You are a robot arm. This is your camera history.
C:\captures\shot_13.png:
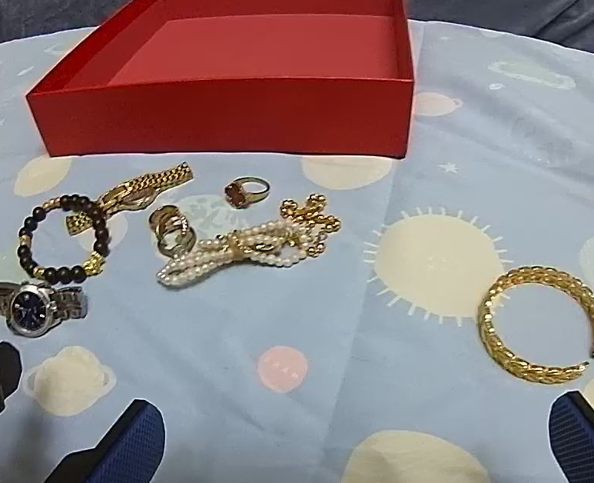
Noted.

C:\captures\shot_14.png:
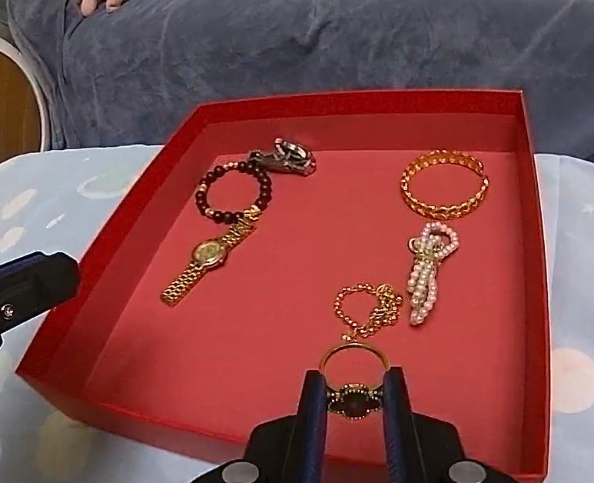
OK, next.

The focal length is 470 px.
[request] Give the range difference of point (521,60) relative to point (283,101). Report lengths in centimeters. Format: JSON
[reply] {"result_cm": 28.6}
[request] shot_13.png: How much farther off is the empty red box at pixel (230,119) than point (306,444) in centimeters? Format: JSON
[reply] {"result_cm": 10.4}
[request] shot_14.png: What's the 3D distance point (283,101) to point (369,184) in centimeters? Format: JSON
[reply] {"result_cm": 8.7}
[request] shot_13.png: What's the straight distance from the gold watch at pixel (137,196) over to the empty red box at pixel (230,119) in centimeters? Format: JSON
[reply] {"result_cm": 6.6}
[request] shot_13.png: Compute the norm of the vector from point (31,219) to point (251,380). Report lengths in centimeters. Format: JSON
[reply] {"result_cm": 16.9}
